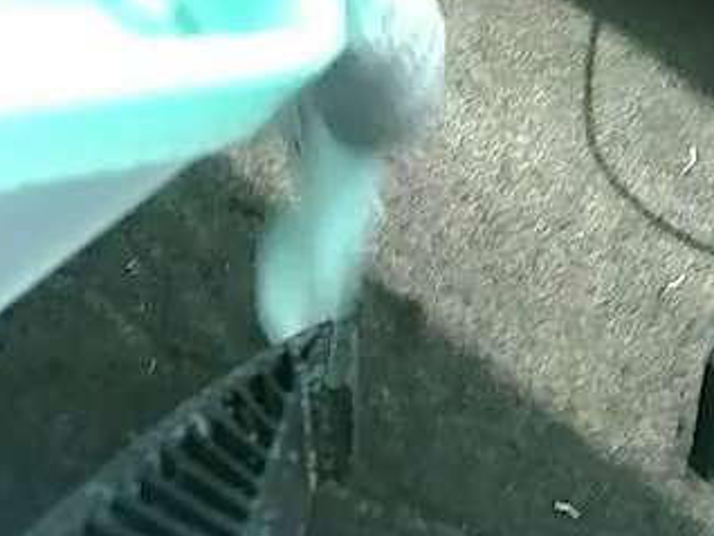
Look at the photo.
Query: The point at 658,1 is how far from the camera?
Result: 32.1 cm
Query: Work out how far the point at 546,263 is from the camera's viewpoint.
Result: 30.5 cm
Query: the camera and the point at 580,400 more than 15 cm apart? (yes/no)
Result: yes
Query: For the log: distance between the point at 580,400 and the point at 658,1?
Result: 13.1 cm
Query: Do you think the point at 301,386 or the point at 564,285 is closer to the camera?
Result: the point at 301,386
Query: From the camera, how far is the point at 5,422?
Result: 27.7 cm
